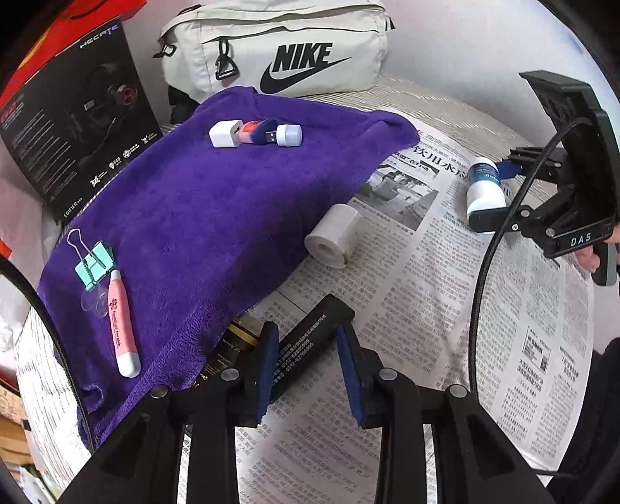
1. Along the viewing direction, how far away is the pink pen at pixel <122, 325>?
12.5 cm
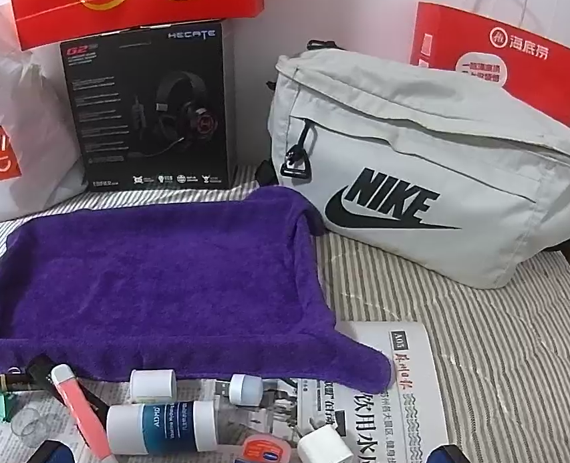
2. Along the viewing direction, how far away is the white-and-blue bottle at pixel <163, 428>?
23.3 cm
